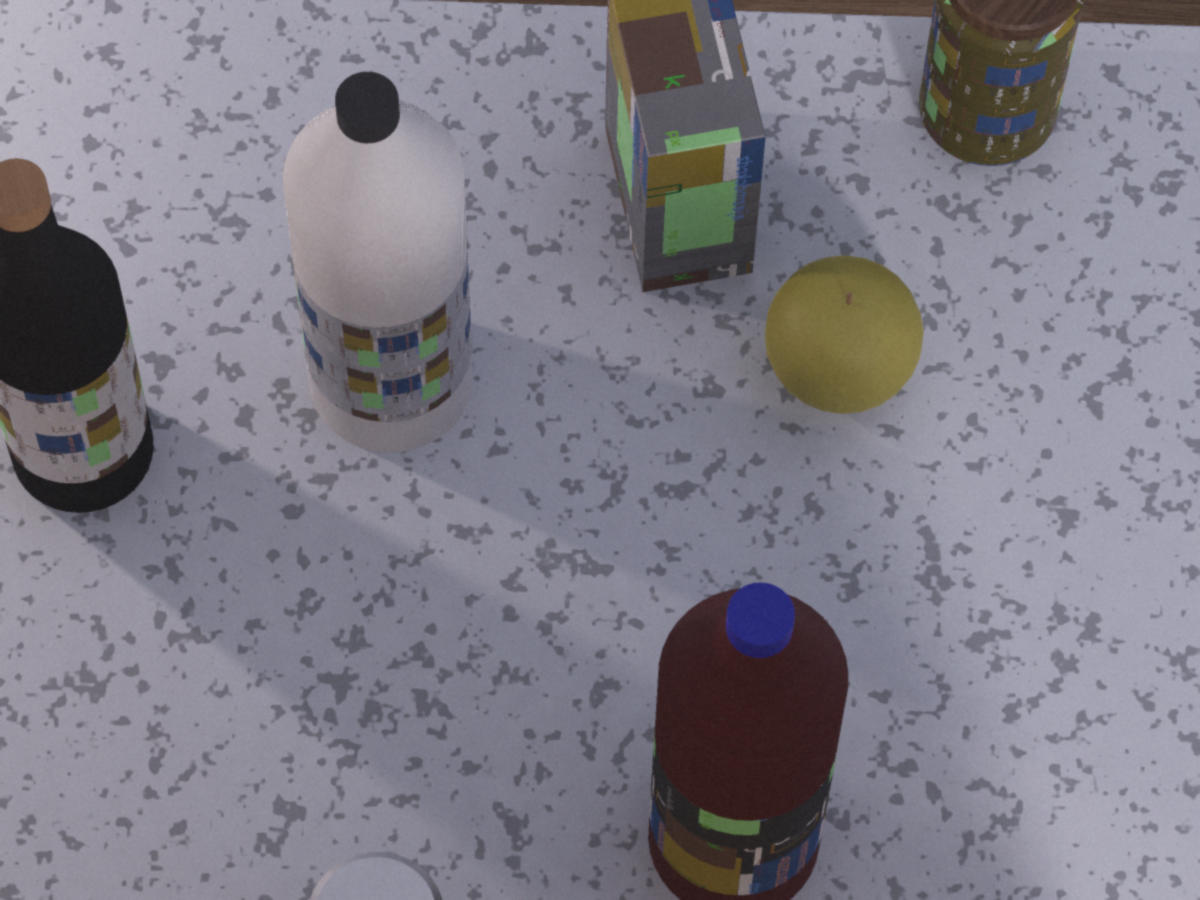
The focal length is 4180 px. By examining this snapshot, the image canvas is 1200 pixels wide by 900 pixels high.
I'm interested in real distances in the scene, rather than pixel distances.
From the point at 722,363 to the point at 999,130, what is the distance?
7.68 inches

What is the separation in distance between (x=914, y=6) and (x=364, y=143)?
1.498 m

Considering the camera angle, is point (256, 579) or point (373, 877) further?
point (256, 579)

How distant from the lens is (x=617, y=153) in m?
2.260

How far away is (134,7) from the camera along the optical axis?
233.0cm

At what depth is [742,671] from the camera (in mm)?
1873

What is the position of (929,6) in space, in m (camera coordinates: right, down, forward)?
(0.268, -0.361, 3.400)

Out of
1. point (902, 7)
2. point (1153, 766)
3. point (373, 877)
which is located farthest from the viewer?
point (902, 7)

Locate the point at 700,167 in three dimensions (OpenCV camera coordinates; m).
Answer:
(0.051, -0.145, 2.139)

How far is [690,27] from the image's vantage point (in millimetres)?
2147

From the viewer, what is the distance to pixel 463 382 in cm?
220.1

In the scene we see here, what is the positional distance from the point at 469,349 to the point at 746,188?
0.549ft

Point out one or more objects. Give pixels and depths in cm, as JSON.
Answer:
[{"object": "bottle", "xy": [381, 267], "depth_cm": 201.9}]

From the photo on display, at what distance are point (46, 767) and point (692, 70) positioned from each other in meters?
0.488

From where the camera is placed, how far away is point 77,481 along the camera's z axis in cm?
216.8

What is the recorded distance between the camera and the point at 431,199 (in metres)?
2.004

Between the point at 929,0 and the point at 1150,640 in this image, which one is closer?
the point at 1150,640

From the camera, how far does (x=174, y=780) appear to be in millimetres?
2147
